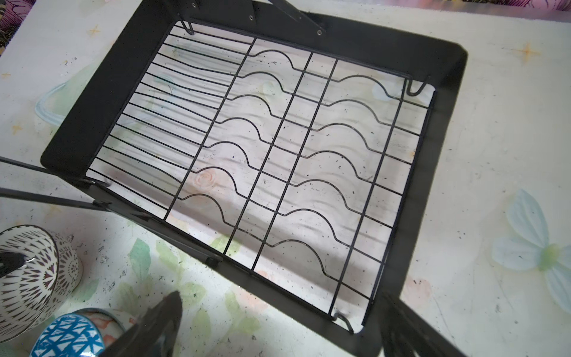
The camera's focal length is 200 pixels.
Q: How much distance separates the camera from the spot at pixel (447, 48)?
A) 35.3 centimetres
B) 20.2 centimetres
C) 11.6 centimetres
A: B
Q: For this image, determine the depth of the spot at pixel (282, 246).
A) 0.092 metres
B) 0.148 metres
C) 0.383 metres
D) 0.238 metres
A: D
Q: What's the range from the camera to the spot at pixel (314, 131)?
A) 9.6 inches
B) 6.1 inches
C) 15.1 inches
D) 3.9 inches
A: A
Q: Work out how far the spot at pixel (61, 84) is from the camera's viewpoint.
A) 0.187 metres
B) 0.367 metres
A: B
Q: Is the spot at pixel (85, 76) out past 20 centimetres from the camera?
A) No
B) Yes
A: B
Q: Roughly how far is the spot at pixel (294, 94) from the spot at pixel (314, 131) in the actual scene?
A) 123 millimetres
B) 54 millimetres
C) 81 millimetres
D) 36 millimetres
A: B
